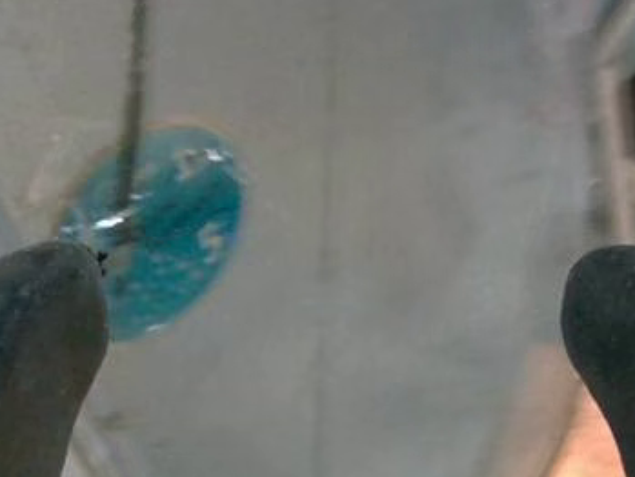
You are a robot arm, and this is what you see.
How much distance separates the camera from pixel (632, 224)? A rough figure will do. 0.82 m
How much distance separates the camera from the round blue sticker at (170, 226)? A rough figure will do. 0.25 m
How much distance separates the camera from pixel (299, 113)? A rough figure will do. 0.29 m
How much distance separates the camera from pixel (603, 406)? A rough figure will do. 0.10 m
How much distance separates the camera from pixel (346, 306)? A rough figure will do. 0.36 m
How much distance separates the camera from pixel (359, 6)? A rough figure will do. 0.30 m
